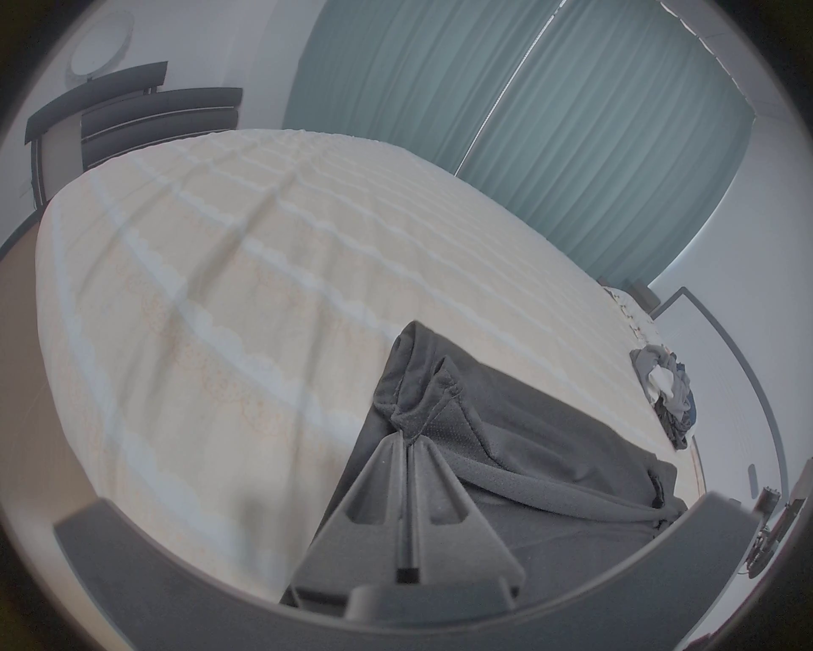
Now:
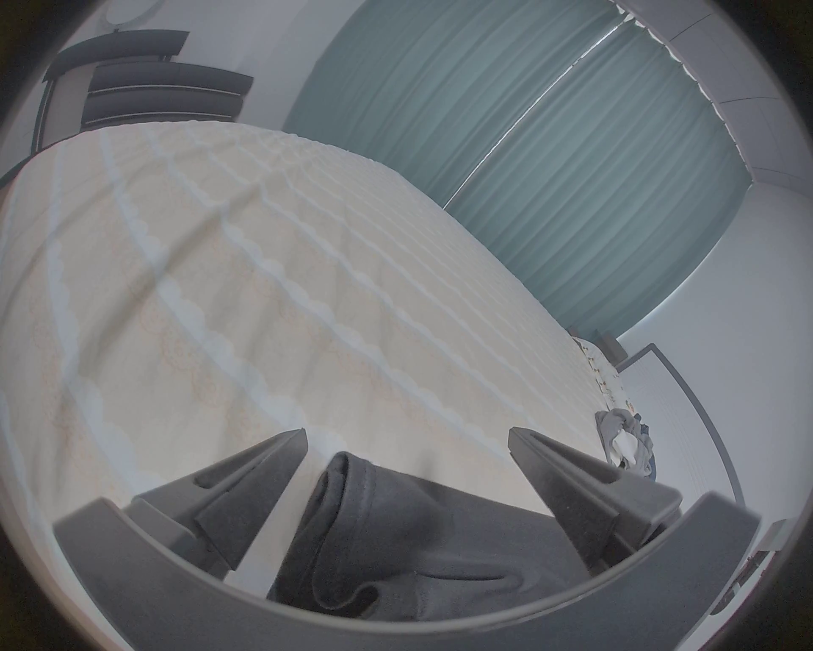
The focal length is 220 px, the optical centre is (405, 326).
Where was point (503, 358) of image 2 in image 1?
[528, 291]
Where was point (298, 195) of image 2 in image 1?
[327, 177]
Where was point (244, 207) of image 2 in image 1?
[289, 189]
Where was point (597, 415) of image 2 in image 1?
[631, 353]
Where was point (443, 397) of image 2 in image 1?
[477, 311]
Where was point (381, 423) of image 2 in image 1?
[430, 322]
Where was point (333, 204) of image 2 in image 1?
[356, 181]
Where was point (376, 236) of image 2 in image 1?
[399, 201]
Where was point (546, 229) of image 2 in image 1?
[561, 181]
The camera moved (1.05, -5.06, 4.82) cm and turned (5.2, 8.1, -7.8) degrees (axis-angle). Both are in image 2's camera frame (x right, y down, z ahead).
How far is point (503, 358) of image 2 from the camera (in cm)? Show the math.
Match in image 1: (528, 291)
Lens distortion: too large to triangulate
Depth ~ 32.3 cm
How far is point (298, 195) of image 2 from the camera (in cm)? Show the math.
Match in image 1: (327, 177)
Lens distortion: too large to triangulate
Depth ~ 26.4 cm
